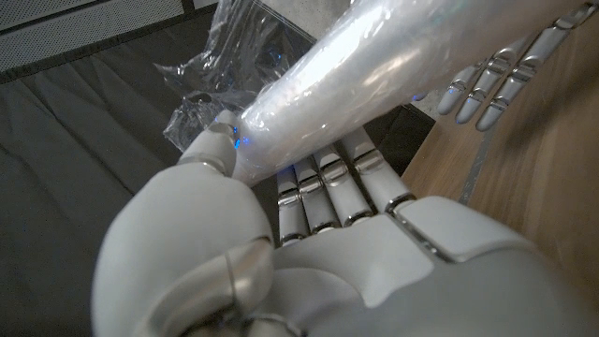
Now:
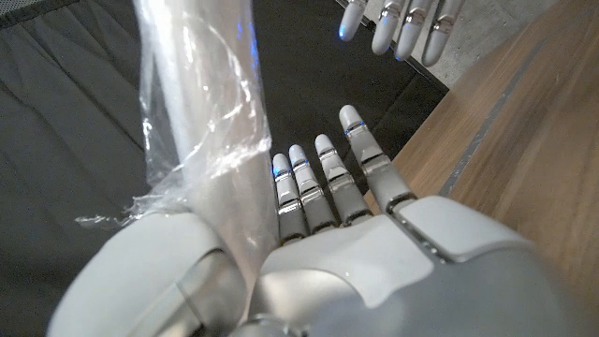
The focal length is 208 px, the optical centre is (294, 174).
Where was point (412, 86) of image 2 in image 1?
[400, 120]
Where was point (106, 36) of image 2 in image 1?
[104, 87]
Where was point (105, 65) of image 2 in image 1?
[101, 113]
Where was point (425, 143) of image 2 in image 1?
[423, 171]
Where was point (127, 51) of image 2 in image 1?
[125, 99]
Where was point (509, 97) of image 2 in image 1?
[500, 122]
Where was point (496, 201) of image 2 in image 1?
[519, 223]
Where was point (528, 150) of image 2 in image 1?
[537, 167]
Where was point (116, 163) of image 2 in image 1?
[103, 210]
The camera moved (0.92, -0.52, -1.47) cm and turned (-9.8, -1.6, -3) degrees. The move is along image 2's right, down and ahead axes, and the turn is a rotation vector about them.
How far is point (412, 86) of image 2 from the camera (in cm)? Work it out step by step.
In image 1: (400, 120)
Lens distortion: small, but non-square pixels can throw off triangulation
Depth by eye ~ 68.6 cm
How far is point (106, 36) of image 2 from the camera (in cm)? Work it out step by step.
In image 1: (104, 87)
Lens distortion: small, but non-square pixels can throw off triangulation
Depth by eye ~ 50.4 cm
